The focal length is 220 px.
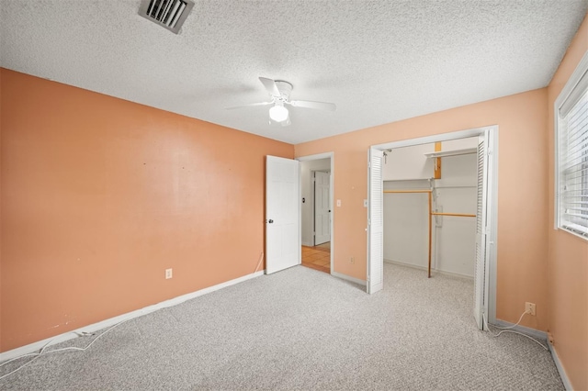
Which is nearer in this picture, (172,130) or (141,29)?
(141,29)

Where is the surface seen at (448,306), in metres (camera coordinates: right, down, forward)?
(1.88, 1.35, 2.62)

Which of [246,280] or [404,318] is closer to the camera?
[404,318]

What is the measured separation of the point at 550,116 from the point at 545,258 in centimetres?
132

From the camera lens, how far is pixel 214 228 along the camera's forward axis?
319 centimetres

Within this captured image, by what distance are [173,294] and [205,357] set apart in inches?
48.7

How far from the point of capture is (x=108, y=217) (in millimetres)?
2291

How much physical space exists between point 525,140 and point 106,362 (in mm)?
4293

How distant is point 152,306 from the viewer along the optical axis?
101 inches

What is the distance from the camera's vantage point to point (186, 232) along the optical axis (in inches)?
114

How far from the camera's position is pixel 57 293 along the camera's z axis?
2.01 m

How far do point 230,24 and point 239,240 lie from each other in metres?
2.84

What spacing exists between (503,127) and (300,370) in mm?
3031

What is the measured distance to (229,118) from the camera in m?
3.01

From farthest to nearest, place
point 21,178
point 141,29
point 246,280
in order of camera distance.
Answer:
point 246,280 → point 21,178 → point 141,29

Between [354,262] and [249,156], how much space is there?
8.08 ft

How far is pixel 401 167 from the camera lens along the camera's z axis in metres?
4.09

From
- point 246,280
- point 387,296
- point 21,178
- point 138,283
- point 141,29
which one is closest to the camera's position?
point 141,29

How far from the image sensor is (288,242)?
410cm

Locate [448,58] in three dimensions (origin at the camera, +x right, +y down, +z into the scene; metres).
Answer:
(1.19, -1.06, 1.66)

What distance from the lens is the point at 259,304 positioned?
2711 mm

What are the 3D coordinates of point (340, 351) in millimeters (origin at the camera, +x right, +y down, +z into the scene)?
(402, 1356, 1866)

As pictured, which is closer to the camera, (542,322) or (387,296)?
(542,322)
